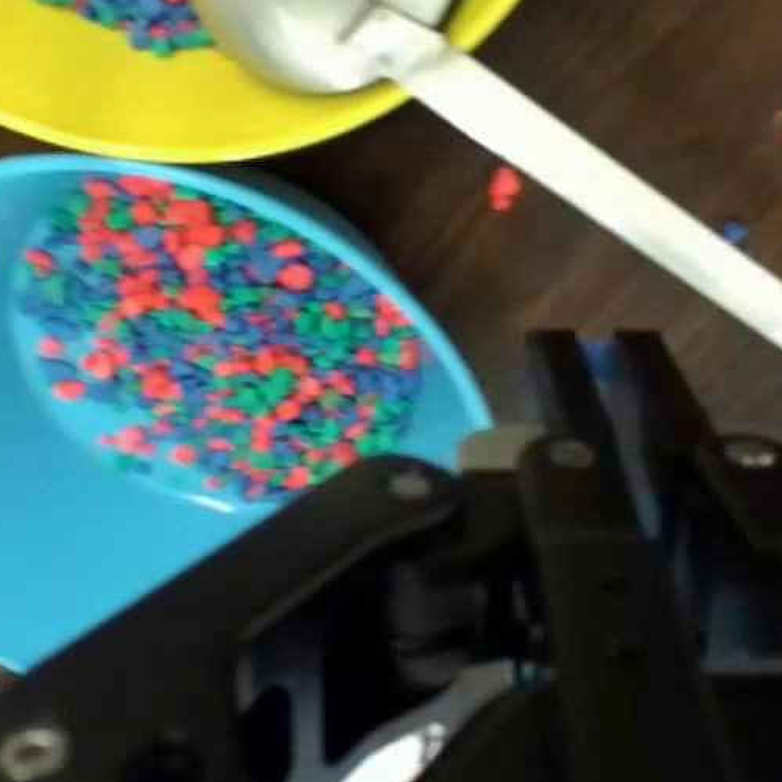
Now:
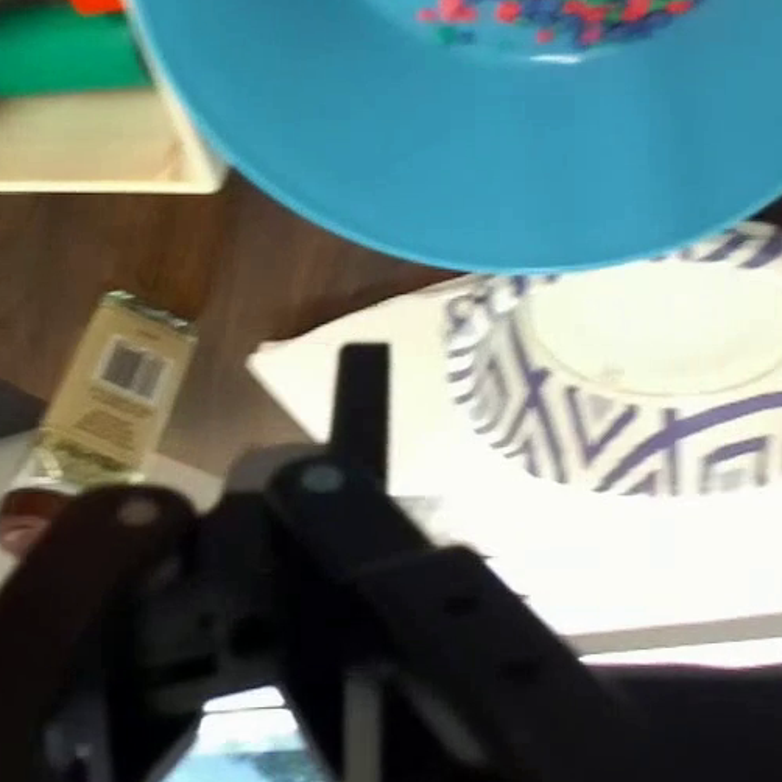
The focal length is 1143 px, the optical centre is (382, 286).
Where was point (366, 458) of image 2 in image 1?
on the gripper
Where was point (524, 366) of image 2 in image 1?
hidden
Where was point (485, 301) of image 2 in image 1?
hidden
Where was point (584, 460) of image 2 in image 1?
out of view
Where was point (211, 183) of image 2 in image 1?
out of view
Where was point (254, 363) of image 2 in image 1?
out of view
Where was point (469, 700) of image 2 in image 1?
on the gripper
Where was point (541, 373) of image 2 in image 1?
out of view
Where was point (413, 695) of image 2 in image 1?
on the gripper
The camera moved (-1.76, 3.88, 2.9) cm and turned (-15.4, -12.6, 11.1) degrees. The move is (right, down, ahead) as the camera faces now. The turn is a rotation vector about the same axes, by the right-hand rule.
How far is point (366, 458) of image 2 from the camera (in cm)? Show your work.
Match in image 1: it moves with the camera, so can't triangulate
Estimated depth ≈ 12.9 cm
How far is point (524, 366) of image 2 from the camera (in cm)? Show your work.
Match in image 1: hidden, so can't triangulate
Estimated depth ≈ 45.2 cm
